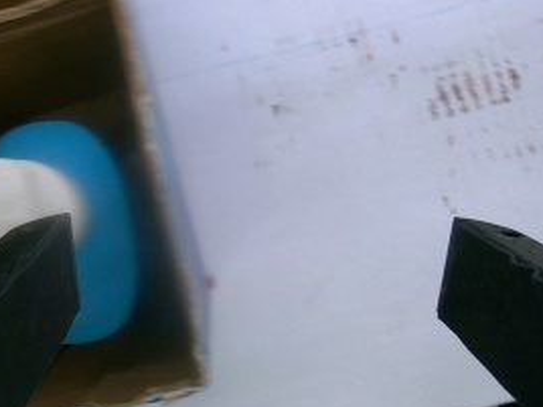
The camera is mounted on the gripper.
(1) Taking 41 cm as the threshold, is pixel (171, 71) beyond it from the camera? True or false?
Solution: false
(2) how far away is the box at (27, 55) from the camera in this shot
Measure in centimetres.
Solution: 18
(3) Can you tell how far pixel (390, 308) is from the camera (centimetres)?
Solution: 34
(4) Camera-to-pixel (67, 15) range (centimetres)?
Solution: 16
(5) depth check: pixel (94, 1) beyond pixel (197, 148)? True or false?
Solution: false
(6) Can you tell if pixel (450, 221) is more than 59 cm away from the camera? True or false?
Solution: false
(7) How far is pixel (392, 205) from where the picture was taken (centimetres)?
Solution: 34
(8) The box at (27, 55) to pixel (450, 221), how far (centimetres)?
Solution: 30
